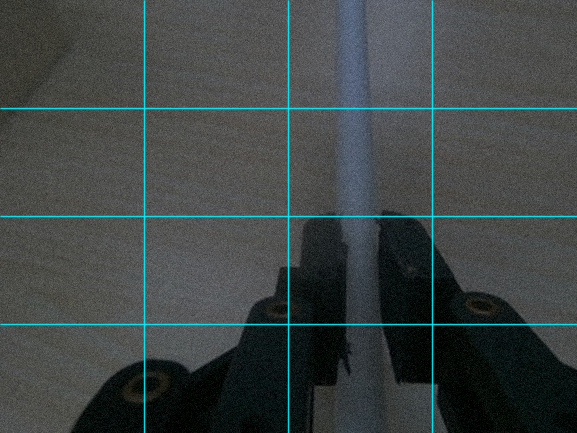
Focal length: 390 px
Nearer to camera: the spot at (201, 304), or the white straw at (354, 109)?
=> white straw at (354, 109)
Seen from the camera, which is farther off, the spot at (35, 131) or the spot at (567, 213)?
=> spot at (35, 131)
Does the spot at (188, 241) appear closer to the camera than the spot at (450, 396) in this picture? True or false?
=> False.
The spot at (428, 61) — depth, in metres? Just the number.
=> 0.198
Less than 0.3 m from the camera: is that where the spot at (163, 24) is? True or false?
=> True.
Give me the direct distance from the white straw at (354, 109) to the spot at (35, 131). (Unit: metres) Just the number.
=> 0.162
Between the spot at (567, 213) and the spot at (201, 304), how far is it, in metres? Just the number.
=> 0.145
